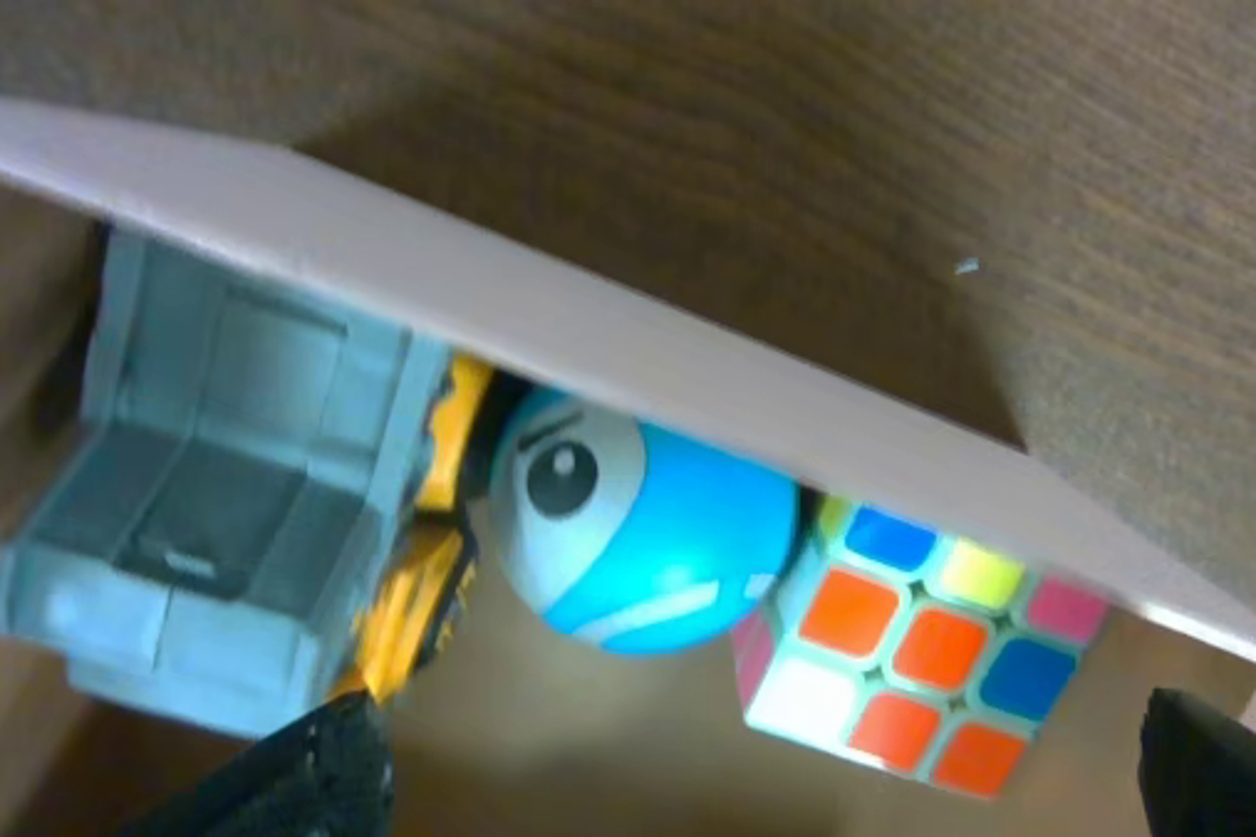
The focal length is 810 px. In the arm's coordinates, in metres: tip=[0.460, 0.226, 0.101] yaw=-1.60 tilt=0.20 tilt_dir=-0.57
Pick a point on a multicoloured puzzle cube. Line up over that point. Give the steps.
Multicoloured puzzle cube: pixel (912, 642)
Going straight down, the gripper lands at: (717, 578)
Error right in the picture ≈ 0.036 m
Error up in the picture ≈ -0.016 m
Picture right, in the arm's axes = (cos(yaw), sin(yaw)) = (cos(-1.60), sin(-1.60)) = (-0.029, -1.000)
Picture up, in the arm's axes = (-sin(yaw), cos(yaw)) = (1.000, -0.029)
Move = error right · picture right + error up · picture up = 0.036 · (-0.029, -1.000) + (-0.016) · (1.000, -0.029) = (-0.017, -0.036) m
Goal = tip + move = (0.460, 0.226) + (-0.017, -0.036) = (0.443, 0.190) m
Distance to move = √((-0.017)² + (-0.036)²) = 0.040 m
Lined up before moving (within 0.02 m)? 0.040 ≥ 0.02, so no
